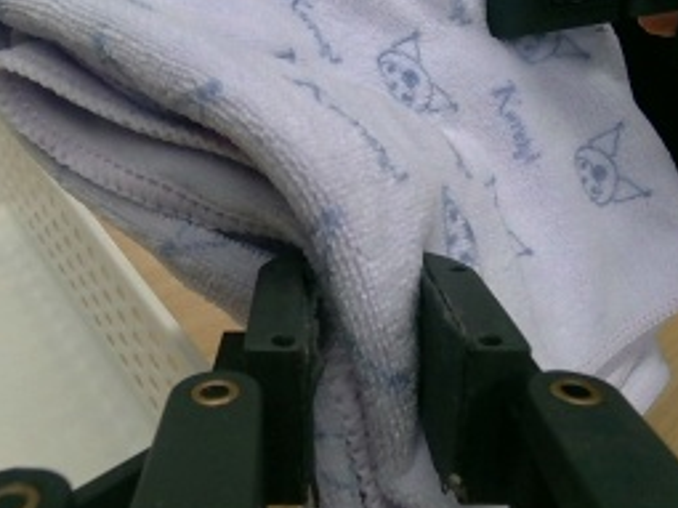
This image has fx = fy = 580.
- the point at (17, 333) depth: 11.8 inches
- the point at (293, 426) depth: 3.0 inches
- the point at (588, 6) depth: 7.5 inches
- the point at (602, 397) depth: 2.8 inches
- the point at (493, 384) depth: 3.0 inches
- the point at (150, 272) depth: 13.9 inches
